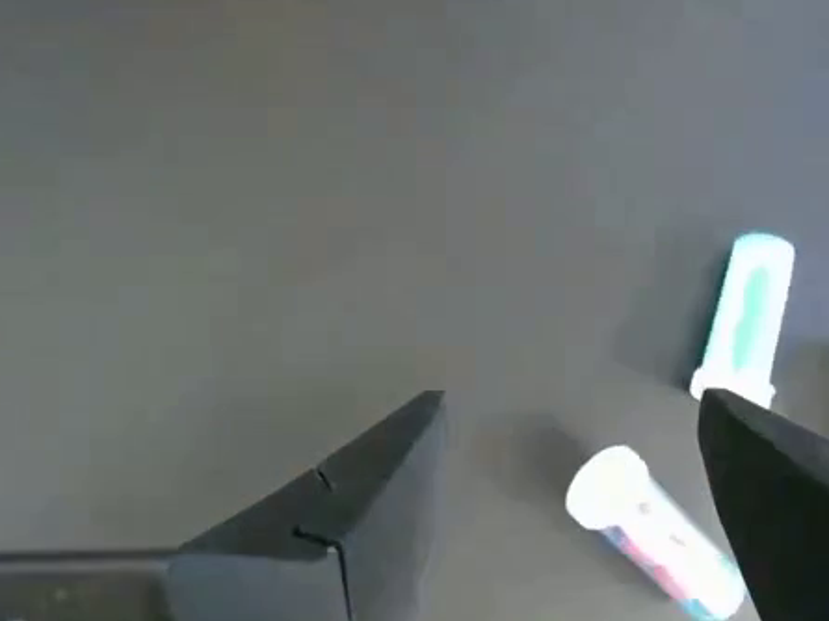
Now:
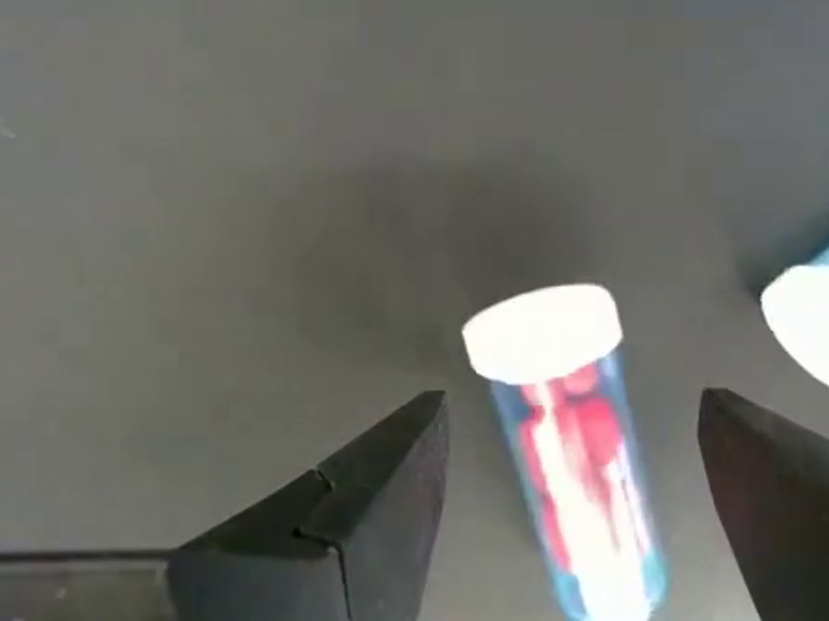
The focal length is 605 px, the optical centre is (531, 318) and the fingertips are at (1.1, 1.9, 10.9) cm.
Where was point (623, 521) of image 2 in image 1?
[701, 552]
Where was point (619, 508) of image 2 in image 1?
[697, 546]
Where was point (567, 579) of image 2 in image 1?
[691, 601]
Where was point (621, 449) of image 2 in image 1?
[678, 517]
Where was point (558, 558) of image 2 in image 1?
[679, 594]
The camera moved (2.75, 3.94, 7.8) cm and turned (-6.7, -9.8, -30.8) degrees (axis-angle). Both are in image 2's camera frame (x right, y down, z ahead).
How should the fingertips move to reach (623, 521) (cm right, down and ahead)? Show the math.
In image 1: (701, 552)
Lens distortion: small
Corrected for the turn = (701, 552) rotated by (6.7, 9.8, 30.8) degrees = (674, 565)
Parallax in x = 674 - 623 = 51 px
Pixels from centre = 674 - 531 = 143 px
Depth = (focal length · move right - pixels from centre · move ahead) / parallax = (605 · 2.75 - 143 · 7.8) / 51 = (1663.75 - 1115.4) / 51 = 548.35 / 51 = 10.8 cm
Right of the camera = (x - centre x) · depth / focal length = (623 - 531) · 10.8 / 605 = 1.6 cm
Down from the camera = (y - centre y) · depth / focal length = (521 - 318) · 10.8 / 605 = 3.6 cm
Offset = (right, down, depth) - fingertips = (1.6, 3.6, 10.8) - (1.1, 1.9, 10.9) = (0.5, 1.7, -0.1) cm
Would closing now pinch that exact spot? maybe
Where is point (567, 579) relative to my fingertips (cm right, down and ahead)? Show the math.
In image 1: (691, 601)
Lens distortion: small
Corrected for the turn = (691, 601) rotated by (6.7, 9.8, 30.8) degrees = (640, 598)
Parallax in x = 640 - 567 = 73 px
Pixels from centre = 640 - 531 = 109 px
Depth = (focal length · move right - pixels from centre · move ahead) / parallax = (605 · 2.75 - 109 · 7.8) / 73 = (1663.75 - 850.2) / 73 = 813.55 / 73 = 11.1 cm
Right of the camera = (x - centre x) · depth / focal length = (567 - 531) · 11.1 / 605 = 0.7 cm
Down from the camera = (y - centre y) · depth / focal length = (579 - 318) · 11.1 / 605 = 4.8 cm
Offset = (right, down, depth) - fingertips = (0.7, 4.8, 11.1) - (1.1, 1.9, 10.9) = (-0.4, 2.9, 0.2) cm
Would closing now pinch that exact spot? no
